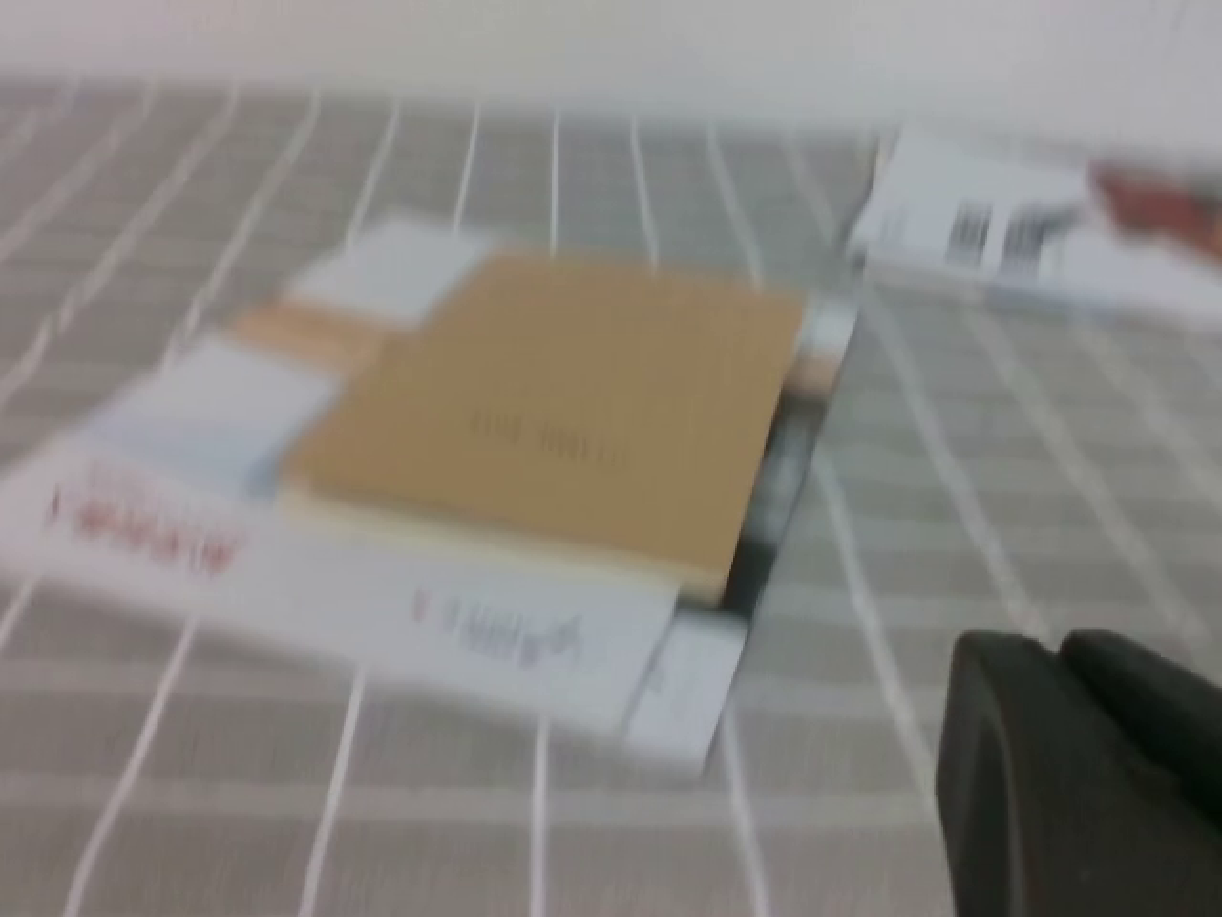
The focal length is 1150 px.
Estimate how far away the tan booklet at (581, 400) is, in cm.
42.0
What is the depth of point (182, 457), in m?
0.375
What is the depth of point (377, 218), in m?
0.557
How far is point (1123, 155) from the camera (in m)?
0.713
